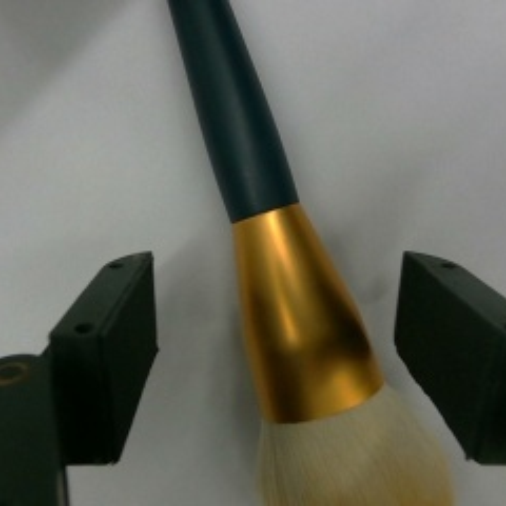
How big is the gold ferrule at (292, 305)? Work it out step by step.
Real size ≈ 4.0 cm
Opposite edges: (262, 214), (328, 414)
Size in the image = √((328 − 262)² + (414 − 214)²) = 211 px
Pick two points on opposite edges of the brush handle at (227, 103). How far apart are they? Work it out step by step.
Real size ≈ 1.3 cm
Opposite edges: (198, 113), (262, 92)
Size in the image = √((262 − 198)² + (113 − 92)²) = 67 px
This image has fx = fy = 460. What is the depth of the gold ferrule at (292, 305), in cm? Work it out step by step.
Depth = focal length × real size ÷ size in the image = 460 × 4.0 ÷ 211 = 8.7 cm
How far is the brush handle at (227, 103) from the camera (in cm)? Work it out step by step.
Depth = focal length × real size ÷ size in the image = 460 × 1.3 ÷ 67 = 8.9 cm
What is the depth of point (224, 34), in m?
0.089
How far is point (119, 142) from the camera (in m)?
0.115
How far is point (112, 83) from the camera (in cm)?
11.3
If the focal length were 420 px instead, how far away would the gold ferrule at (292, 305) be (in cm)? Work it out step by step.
Depth = focal length × real size ÷ size in the image = 420 × 4.0 ÷ 211 = 8.0 cm
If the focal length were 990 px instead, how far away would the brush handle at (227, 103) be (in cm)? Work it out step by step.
Depth = focal length × real size ÷ size in the image = 990 × 1.3 ÷ 67 = 19.2 cm
